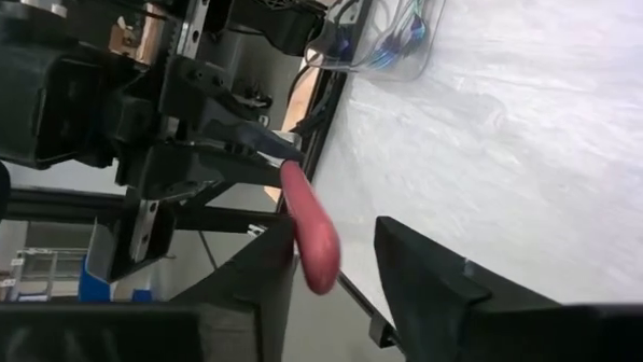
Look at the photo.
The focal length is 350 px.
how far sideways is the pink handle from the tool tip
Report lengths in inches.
left 0.2

